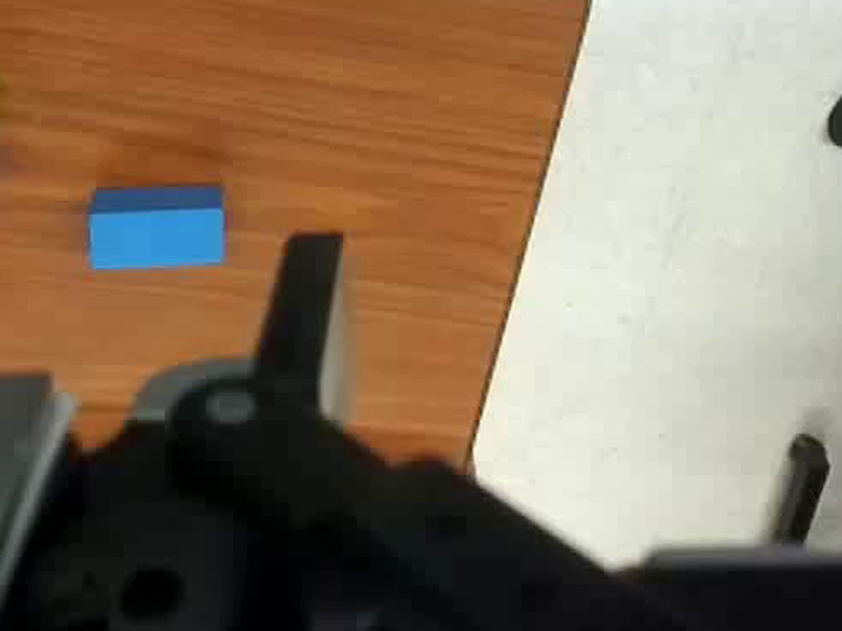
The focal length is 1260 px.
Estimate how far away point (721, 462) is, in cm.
167.0
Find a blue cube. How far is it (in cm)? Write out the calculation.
Position in the image: (156, 223)
Opposite edges: (90, 230), (224, 225)
Span in pixels = √((224 - 90)² + (230 - 225)²) = 134 px
True span ≈ 5.8 cm
Distance from the camera = focal length × true span / span in pixels = 1260 × 5.8 / 134 = 54.5 cm
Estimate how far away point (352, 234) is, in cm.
61.3
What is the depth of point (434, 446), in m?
0.669
